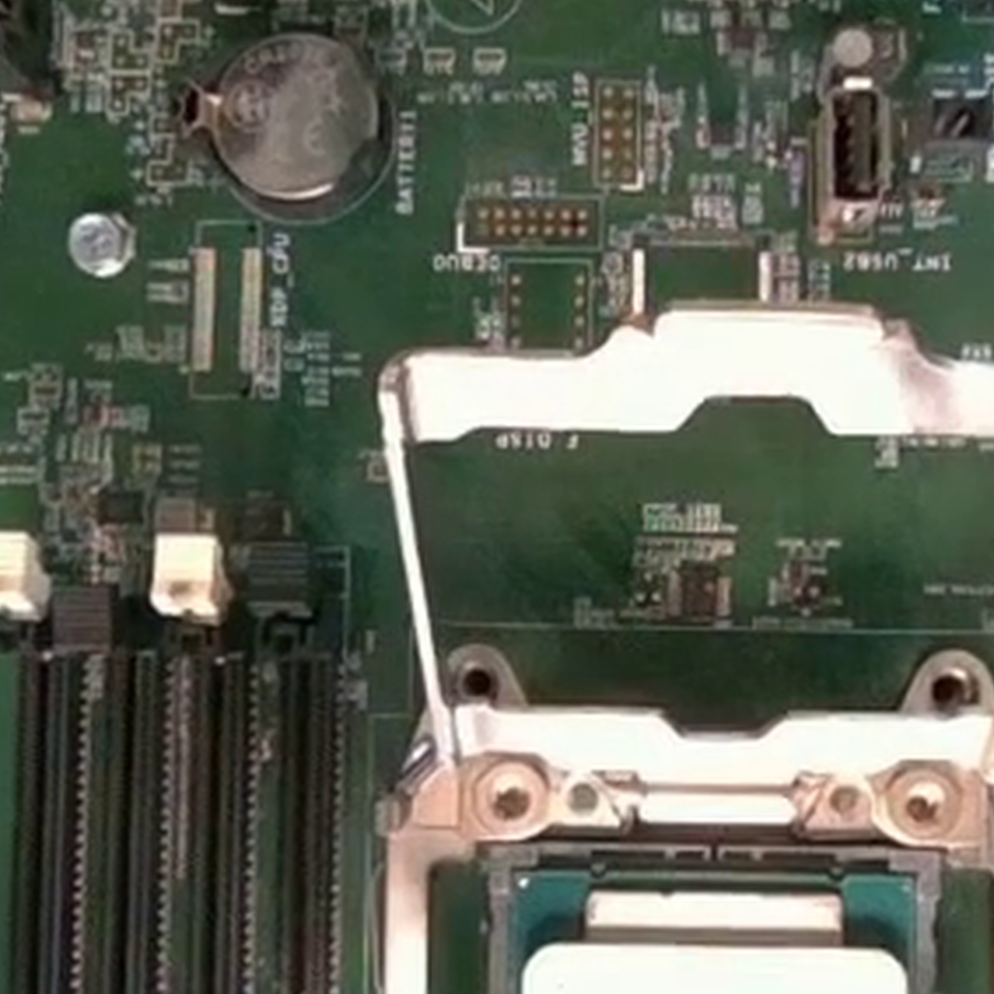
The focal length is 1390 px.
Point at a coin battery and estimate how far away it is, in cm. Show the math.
Pixel: (295, 117)
Edges: (248, 48), (356, 202)
Span in the image = sqrt((356 - 248)**2 + (202 - 48)**2) = 188 px
Physical span ~ 2.2 cm
Distance = focal length * physical span / span in the image = 1390 * 2.2 / 188 = 16.3 cm
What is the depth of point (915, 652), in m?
0.163
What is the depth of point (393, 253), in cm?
16.7
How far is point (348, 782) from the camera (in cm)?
16.2
